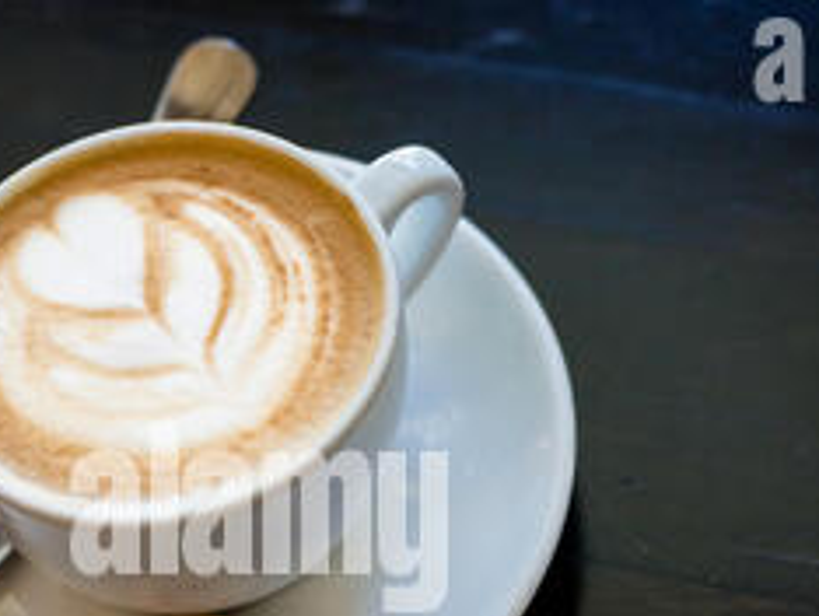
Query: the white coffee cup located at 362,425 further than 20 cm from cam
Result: yes
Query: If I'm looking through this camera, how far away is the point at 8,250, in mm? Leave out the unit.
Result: 456
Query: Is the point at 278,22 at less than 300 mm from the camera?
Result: no
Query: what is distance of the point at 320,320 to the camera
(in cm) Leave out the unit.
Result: 44.2
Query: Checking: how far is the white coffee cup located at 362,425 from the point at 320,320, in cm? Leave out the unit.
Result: 3.1
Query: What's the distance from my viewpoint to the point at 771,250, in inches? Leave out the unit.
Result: 19.9
